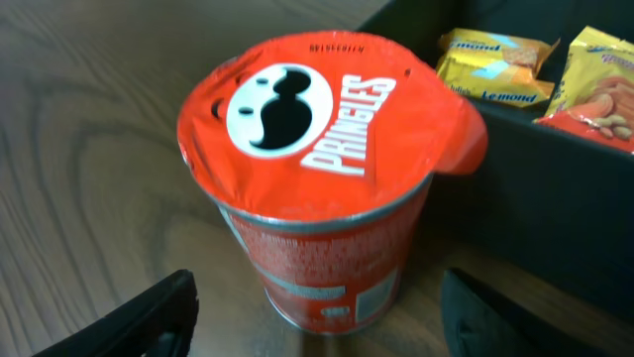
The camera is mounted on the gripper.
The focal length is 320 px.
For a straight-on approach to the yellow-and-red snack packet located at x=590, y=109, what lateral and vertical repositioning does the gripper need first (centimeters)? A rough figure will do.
Needs 14 centimetres right and 3 centimetres up to point at the yellow-and-red snack packet located at x=590, y=109.
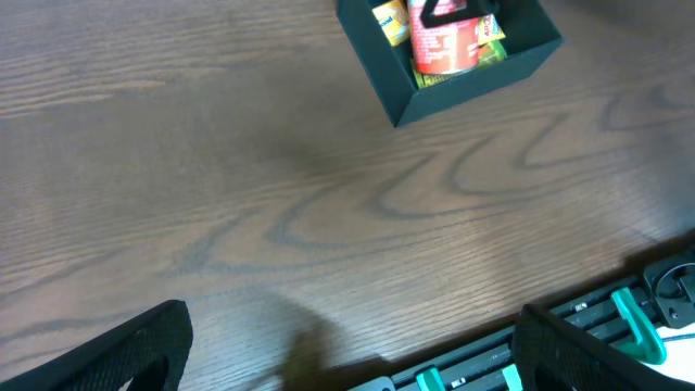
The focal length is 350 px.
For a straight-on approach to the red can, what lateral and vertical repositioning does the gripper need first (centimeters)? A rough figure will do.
Needs 10 centimetres right and 5 centimetres up to point at the red can.
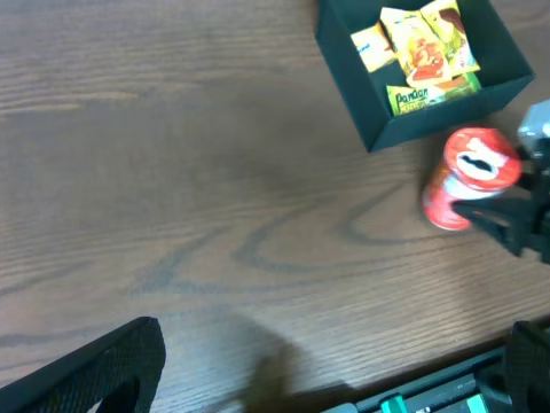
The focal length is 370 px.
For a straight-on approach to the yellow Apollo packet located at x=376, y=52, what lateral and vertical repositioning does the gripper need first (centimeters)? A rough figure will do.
Needs 6 centimetres right and 4 centimetres up to point at the yellow Apollo packet located at x=376, y=52.
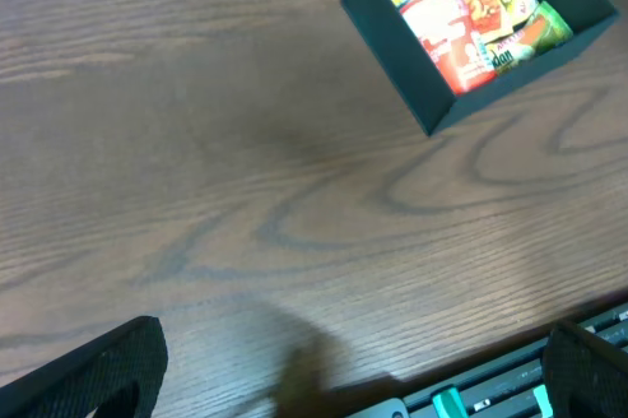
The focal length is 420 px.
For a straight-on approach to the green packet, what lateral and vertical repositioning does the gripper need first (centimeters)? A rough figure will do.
Needs 20 centimetres right and 3 centimetres up to point at the green packet.
